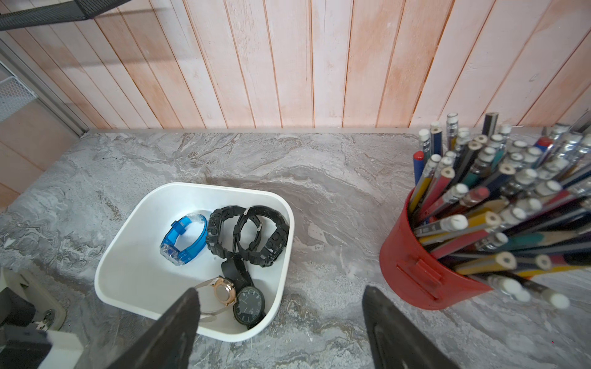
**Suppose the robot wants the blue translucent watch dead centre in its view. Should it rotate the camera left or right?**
Left.

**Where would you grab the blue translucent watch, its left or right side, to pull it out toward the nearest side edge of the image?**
Left.

